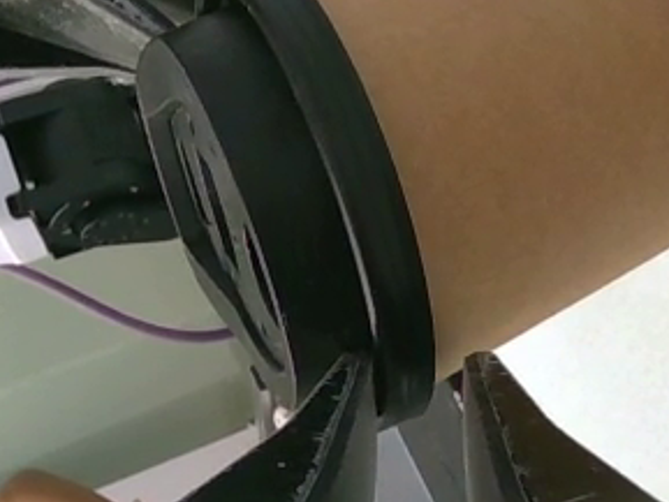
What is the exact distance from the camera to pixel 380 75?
0.123 m

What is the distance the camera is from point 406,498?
57.8cm

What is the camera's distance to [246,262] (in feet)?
0.470

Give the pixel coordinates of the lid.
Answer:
(267,195)

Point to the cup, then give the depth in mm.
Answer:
(545, 126), 131 mm

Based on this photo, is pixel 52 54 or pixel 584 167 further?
pixel 52 54

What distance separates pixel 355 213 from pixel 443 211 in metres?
0.013

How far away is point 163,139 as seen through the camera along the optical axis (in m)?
0.180

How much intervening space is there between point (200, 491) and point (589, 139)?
0.080 m

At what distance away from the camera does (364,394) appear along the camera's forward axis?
12.2cm

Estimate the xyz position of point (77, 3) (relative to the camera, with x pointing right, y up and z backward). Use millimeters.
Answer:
(-50, 49, -185)

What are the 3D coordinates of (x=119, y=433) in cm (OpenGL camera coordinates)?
(-46.1, -39.6, -200.8)

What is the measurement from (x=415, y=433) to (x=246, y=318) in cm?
34.9

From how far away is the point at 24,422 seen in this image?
6.133 ft

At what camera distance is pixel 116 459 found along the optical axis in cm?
205.3

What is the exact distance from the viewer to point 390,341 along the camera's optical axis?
0.418 feet

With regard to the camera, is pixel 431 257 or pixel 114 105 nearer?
pixel 431 257

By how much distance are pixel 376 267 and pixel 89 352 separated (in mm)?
1785

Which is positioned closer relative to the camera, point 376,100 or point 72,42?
point 376,100
